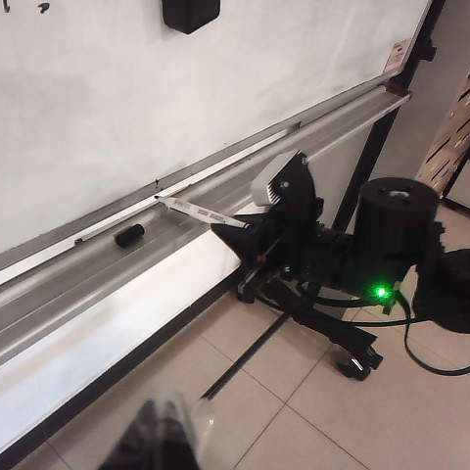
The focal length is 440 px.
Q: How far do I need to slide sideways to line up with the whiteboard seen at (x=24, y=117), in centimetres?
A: left: 12.8 centimetres
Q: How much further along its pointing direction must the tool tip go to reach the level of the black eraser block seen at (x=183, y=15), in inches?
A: 14.3 inches
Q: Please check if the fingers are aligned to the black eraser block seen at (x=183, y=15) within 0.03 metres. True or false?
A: false
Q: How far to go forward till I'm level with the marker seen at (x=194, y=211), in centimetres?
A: 40.5 centimetres
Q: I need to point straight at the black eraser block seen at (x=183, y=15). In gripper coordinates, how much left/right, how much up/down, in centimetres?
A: left: 0.8 centimetres and up: 6.0 centimetres
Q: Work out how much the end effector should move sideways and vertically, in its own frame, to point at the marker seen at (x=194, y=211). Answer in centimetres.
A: left: 0.1 centimetres and down: 14.7 centimetres
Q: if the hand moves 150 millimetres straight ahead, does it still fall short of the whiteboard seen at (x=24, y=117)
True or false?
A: true
